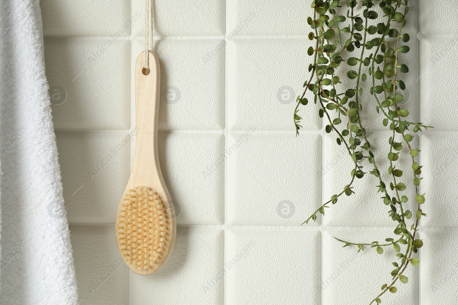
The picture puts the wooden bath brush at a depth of 40.4 cm.
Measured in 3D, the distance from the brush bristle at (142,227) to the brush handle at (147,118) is 11.8 cm.
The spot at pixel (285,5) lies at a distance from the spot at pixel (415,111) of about 18.3 cm.
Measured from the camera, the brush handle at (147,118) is 40.2 cm away.
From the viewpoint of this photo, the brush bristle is 40.0 cm away.
